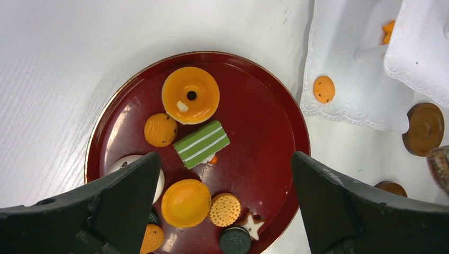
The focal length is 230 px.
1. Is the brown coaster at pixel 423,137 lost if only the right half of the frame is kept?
no
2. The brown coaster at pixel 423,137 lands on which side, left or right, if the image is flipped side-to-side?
left
